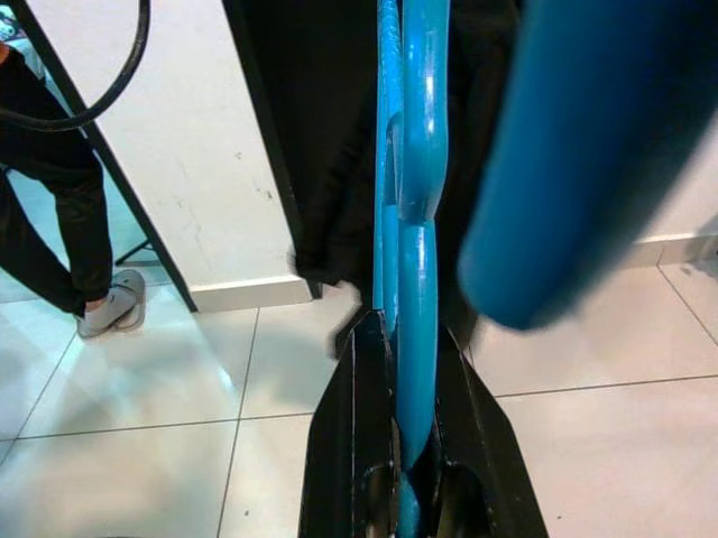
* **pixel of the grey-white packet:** not found
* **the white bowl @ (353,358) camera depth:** not in frame
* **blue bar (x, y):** (405,225)
